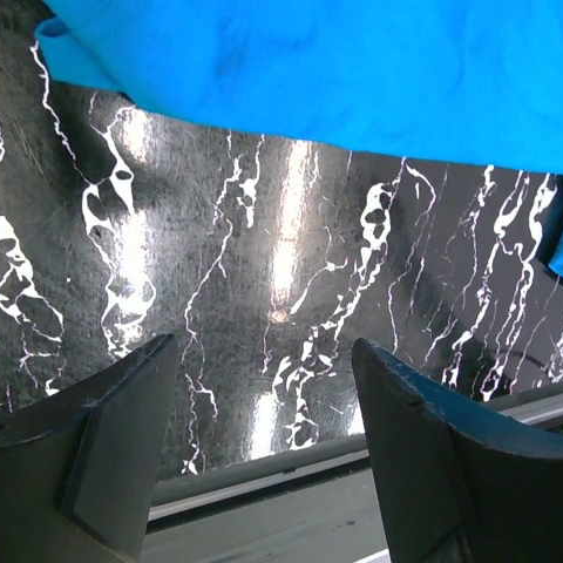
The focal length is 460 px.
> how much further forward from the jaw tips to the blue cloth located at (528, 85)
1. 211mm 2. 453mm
1.
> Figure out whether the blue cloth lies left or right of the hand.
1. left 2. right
2.
